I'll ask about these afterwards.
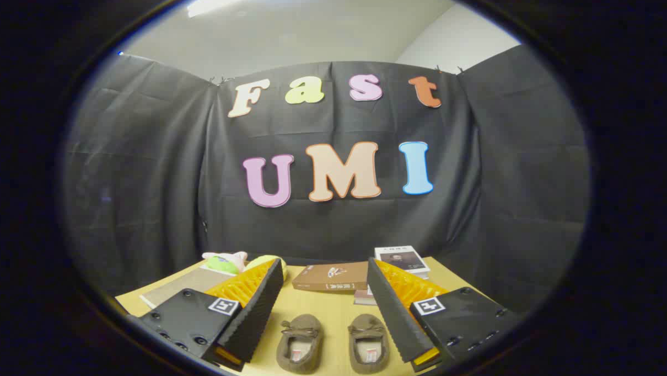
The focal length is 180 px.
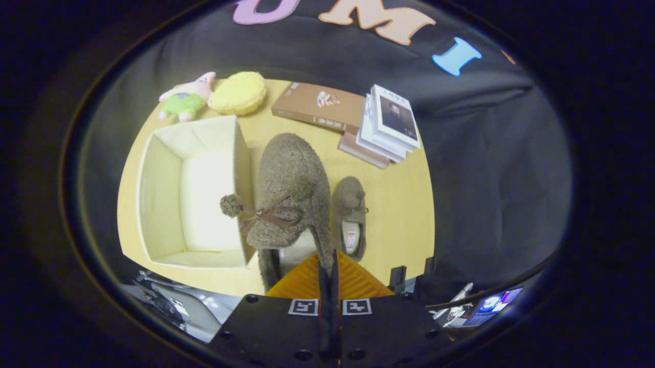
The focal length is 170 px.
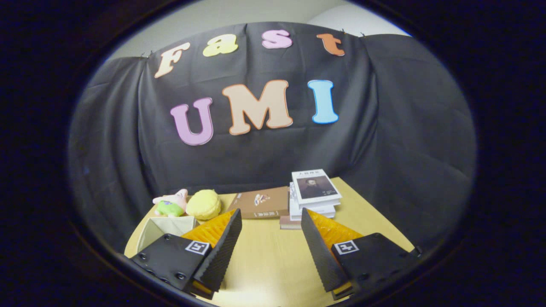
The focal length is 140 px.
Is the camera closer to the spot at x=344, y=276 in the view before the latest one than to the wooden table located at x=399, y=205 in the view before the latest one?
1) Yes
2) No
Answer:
1) Yes
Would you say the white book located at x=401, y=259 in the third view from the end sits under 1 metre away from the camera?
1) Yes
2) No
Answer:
1) Yes
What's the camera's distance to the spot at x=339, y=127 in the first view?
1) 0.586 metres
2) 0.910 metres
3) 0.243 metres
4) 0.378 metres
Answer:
2) 0.910 metres
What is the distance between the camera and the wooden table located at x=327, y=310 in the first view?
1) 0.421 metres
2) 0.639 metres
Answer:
1) 0.421 metres
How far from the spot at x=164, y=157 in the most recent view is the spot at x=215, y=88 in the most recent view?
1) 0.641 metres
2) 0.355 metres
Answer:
1) 0.641 metres
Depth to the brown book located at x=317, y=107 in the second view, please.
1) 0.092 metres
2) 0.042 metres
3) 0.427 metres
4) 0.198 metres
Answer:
3) 0.427 metres
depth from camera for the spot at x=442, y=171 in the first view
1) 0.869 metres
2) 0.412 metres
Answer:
1) 0.869 metres
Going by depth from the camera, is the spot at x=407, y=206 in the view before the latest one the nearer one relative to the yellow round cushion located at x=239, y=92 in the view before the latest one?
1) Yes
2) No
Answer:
2) No
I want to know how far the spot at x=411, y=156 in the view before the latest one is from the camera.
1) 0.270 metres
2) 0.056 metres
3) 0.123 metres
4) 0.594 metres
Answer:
4) 0.594 metres
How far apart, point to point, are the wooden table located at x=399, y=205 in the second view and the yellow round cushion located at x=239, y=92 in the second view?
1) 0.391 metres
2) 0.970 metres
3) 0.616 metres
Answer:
3) 0.616 metres
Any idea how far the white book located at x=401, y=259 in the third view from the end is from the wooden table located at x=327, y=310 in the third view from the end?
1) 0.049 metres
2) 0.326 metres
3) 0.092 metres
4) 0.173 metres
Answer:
2) 0.326 metres
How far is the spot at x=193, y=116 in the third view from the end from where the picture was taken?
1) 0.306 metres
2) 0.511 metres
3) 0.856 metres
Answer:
3) 0.856 metres
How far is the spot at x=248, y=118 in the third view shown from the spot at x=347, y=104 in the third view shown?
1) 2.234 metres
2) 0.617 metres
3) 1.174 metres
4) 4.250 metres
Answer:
2) 0.617 metres
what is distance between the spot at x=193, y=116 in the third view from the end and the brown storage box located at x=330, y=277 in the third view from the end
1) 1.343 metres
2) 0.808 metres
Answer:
1) 1.343 metres
